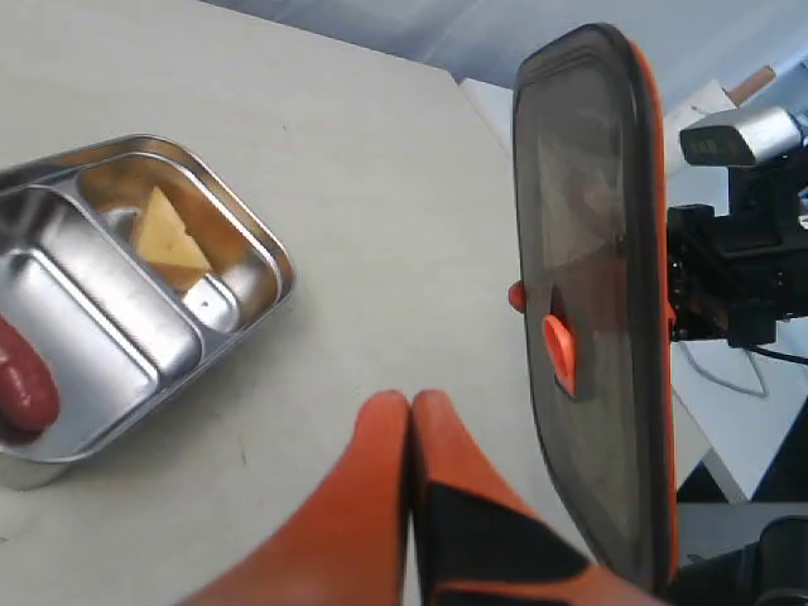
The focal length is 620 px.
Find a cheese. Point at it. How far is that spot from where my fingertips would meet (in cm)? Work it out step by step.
Where the fingertips would meet: pixel (411, 440), depth ≈ 12.0 cm
Cheese: pixel (160, 243), depth ≈ 41.8 cm
Ahead = object depth − fingertip depth = 41.8 − 12.0 = 29.8 cm
Right of the fingertips ≈ -16.3 cm
Down from the fingertips ≈ -5.3 cm
Distance = √(ahead² + right² + down²) = √(29.8² + (-16.3)² + (-5.3)²) = 34.4 cm
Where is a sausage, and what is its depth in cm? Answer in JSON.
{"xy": [29, 394], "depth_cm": 32.7}
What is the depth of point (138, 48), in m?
0.58
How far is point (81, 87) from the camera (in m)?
0.50
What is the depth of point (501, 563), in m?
0.07
